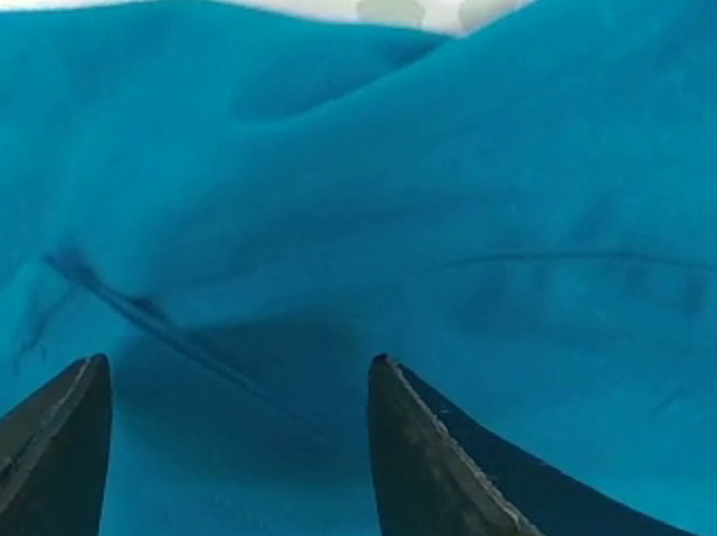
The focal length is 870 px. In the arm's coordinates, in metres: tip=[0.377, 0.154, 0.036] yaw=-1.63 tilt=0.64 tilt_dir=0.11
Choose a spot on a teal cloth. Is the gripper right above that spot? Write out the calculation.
Teal cloth: pixel (632, 210)
Going straight down, the gripper lands at: (246, 355)
Gap right in the image ≈ 0.064 m
Gap up in the image ≈ 0.030 m
Image right, in the arm's axes = (cos(yaw), sin(yaw)) = (cos(-1.63), sin(-1.63)) = (-0.059, -0.998)
Image up, in the arm's axes = (-sin(yaw), cos(yaw)) = (0.998, -0.059)
Move = gap right × image right + gap up × image up = 0.064 × (-0.059, -0.998) + 0.030 × (0.998, -0.059) = (0.026, -0.066) m
Goal = tip + move = (0.377, 0.154) + (0.026, -0.066) = (0.403, 0.088) m
Distance to move = √(0.026² + (-0.066)²) = 0.071 m
Lined up (within 0.02 m)? 0.071 ≥ 0.02, so no
